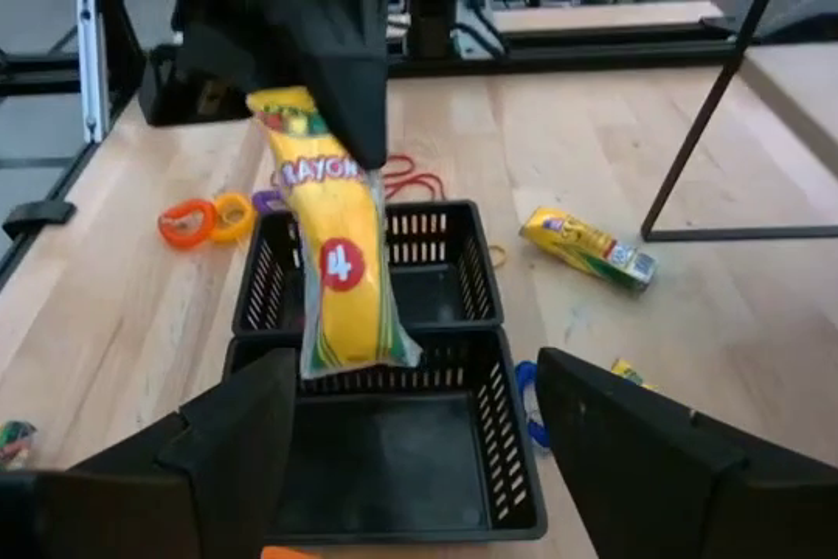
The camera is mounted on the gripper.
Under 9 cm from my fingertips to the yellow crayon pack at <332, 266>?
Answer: yes
